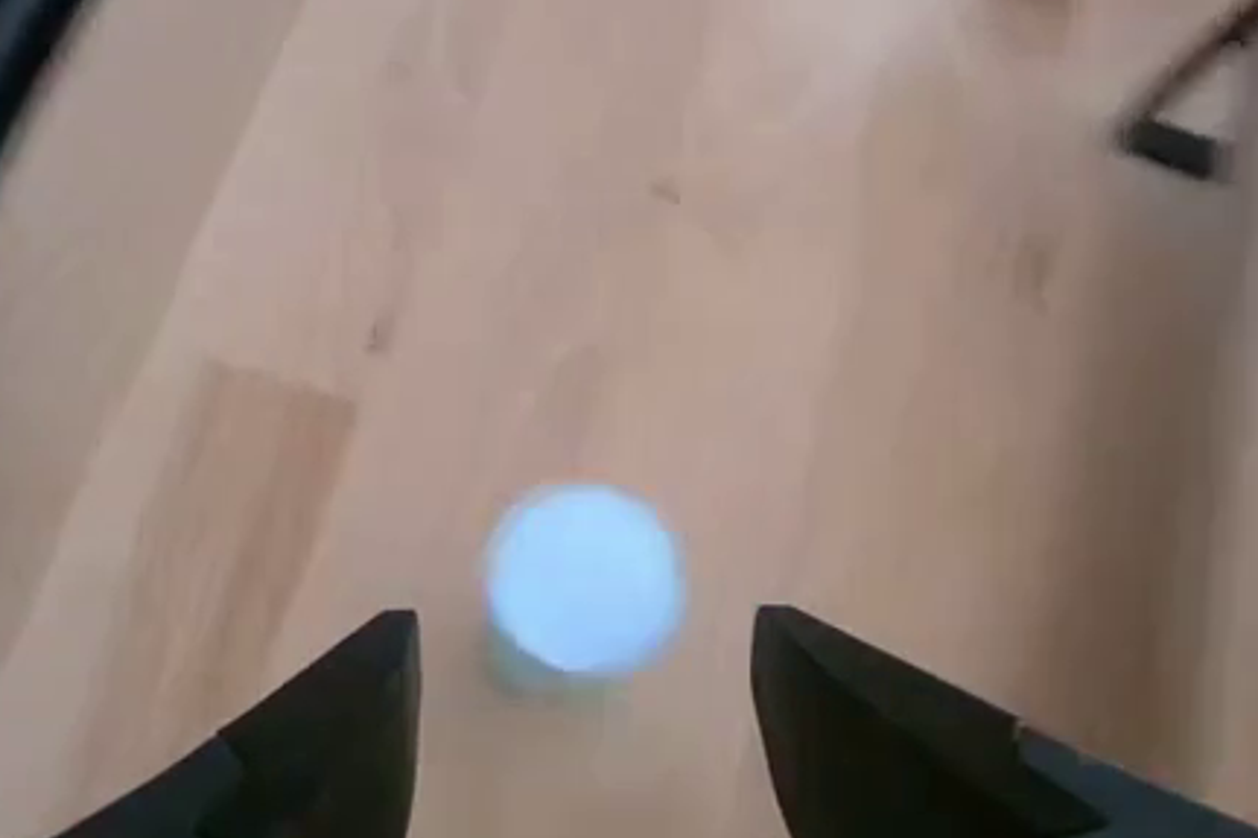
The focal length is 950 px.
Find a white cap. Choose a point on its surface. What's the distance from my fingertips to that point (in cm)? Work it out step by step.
Where the fingertips would meet: pixel (599, 661), depth ≈ 10.9 cm
White cap: pixel (585, 579), depth ≈ 12.9 cm
Ahead = object depth − fingertip depth = 12.9 − 10.9 = 2.0 cm
Right of the fingertips ≈ 0.0 cm
Down from the fingertips ≈ -0.8 cm
Straight-line distance = √(ahead² + right² + down²) = √(2.0² + 0.0² + (-0.8)²) = 2.2 cm
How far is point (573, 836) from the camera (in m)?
0.178
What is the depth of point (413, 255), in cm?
21.1
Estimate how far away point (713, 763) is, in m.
0.184
